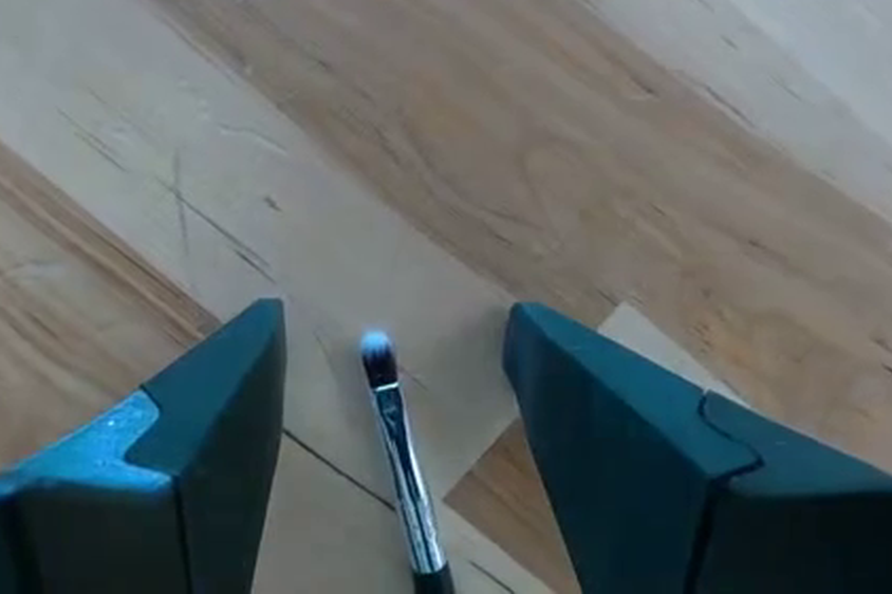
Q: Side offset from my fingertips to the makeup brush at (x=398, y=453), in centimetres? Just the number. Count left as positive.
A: 0.3
